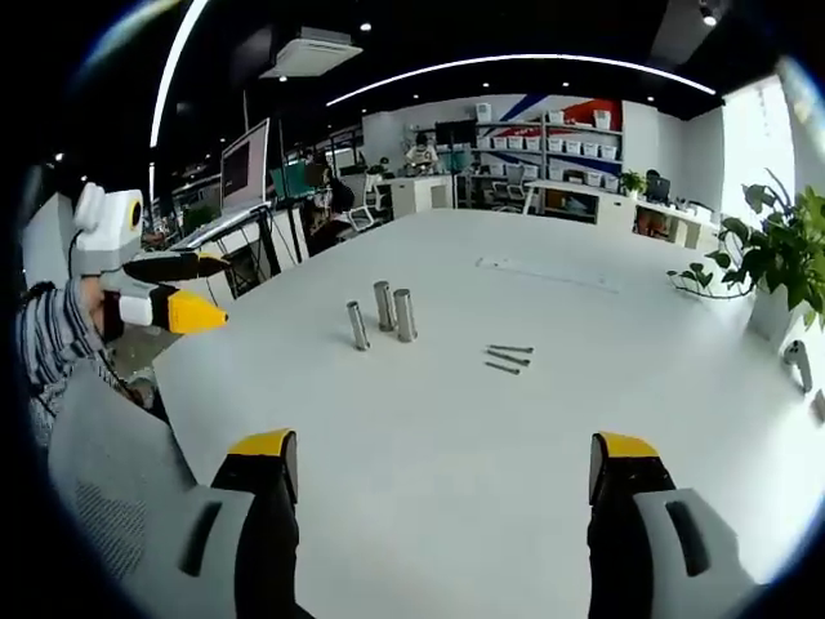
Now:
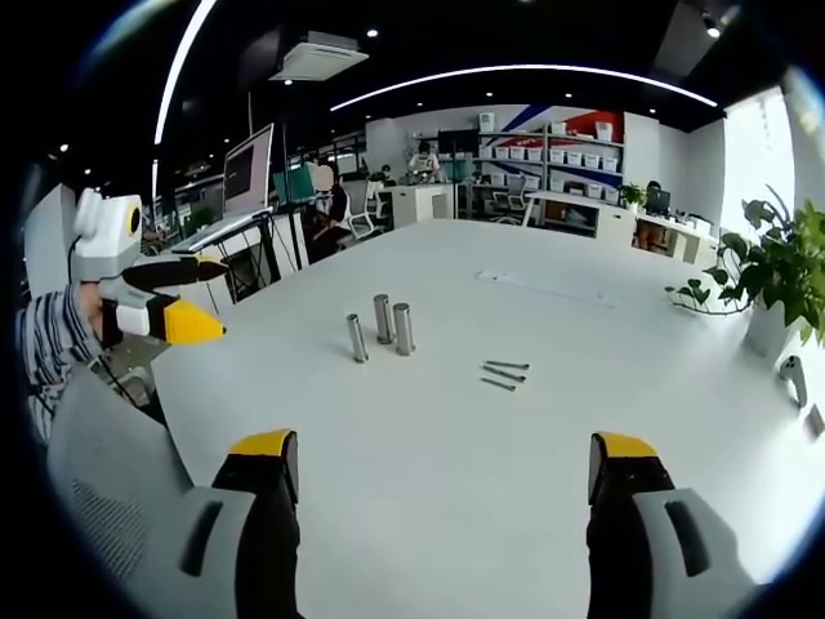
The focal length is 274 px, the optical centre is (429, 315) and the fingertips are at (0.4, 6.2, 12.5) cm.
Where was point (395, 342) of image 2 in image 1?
[396, 329]
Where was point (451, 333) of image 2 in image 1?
[453, 319]
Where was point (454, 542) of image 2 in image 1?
[459, 530]
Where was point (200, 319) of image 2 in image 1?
[203, 307]
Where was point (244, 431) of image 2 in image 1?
[245, 427]
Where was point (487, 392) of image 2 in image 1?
[490, 376]
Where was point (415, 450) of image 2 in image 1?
[419, 436]
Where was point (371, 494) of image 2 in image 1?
[374, 483]
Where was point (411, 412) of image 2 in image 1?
[414, 397]
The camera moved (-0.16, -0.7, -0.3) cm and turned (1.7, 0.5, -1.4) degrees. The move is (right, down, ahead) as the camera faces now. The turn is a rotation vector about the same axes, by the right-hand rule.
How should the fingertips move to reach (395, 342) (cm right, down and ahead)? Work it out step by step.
Match in image 1: (396, 329)
Lens distortion: small
With the camera's turn undone = (396, 329) rotated by (-1.7, -0.5, 1.4) degrees = (393, 336)
Disparity in y = 336 − 342 = -6 px, too small to triangulate
Depth ≈ 37.0 cm
Right of the camera = (x − centre x) × depth ÷ focal length = (395 − 429) × 37.0 ÷ 274 = -4.6 cm
Down from the camera = (y − centre y) × depth ÷ focal length = (342 − 315) × 37.0 ÷ 274 = 3.6 cm
From the fingertips = (right, down, depth) − fingertips = (-4.6, 3.6, 37.0) − (0.4, 6.2, 12.5) = (-5.0, -2.6, 24.5) cm
Between the fingers? no
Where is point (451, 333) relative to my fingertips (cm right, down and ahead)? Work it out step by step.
Match in image 1: (453, 319)
Lens distortion: small
With the camera's turn undone = (453, 319) rotated by (-1.7, -0.5, 1.4) degrees = (450, 328)
Disparity in y = 328 − 333 = -5 px, too small to triangulate
Depth ≈ 38.3 cm
Right of the camera = (x − centre x) × depth ÷ focal length = (451 − 429) × 38.3 ÷ 274 = 3.1 cm
Down from the camera = (y − centre y) × depth ÷ focal length = (333 − 315) × 38.3 ÷ 274 = 2.5 cm
From the fingertips = (right, down, depth) − fingertips = (3.1, 2.5, 38.3) − (0.4, 6.2, 12.5) = (2.7, -3.7, 25.8) cm
Between the fingers? no
